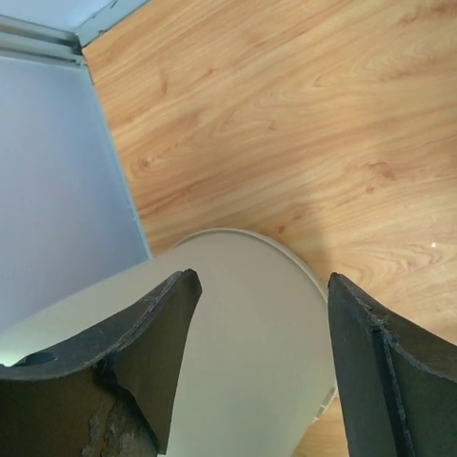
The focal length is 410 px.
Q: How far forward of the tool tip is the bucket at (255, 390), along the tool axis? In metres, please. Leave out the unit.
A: 0.012
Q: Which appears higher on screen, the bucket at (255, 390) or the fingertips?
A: the fingertips
